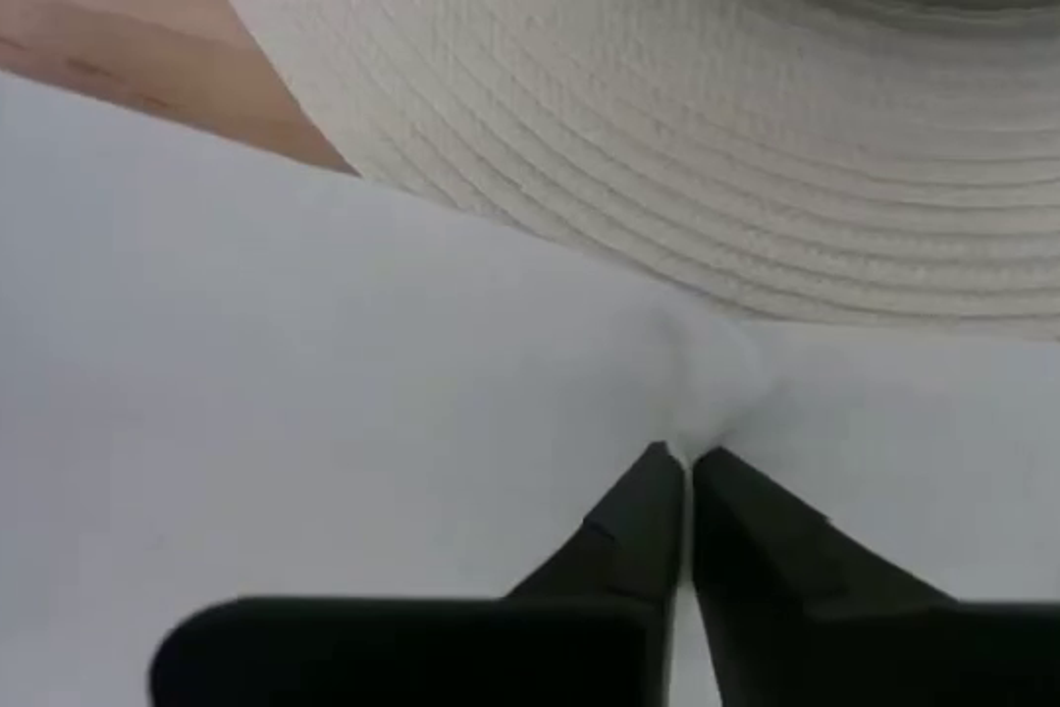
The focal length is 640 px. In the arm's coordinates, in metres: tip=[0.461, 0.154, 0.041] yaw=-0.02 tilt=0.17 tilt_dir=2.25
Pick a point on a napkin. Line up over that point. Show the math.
Napkin: pixel (703, 401)
Going straight down, the gripper lands at: (683, 399)
Error right in the picture ≈ 0.005 m
Error up in the picture ≈ 0.000 m
Picture right, in the arm's axes = (cos(yaw), sin(yaw)) = (cos(-0.02), sin(-0.02)) = (1.000, -0.020)
Picture up, in the arm's axes = (-sin(yaw), cos(yaw)) = (0.020, 1.000)
Move = error right * picture right + error up * picture up = 0.005 * (1.000, -0.020) + 0.000 * (0.020, 1.000) = (0.005, 0.000) m
Target = tip + move = (0.461, 0.154) + (0.005, 0.000) = (0.466, 0.154) m
Distance to move = sqrt(0.005^2 + 0.000^2) = 0.005 m
Lined up already (within 0.02 m)? 0.005 < 0.02, so yes
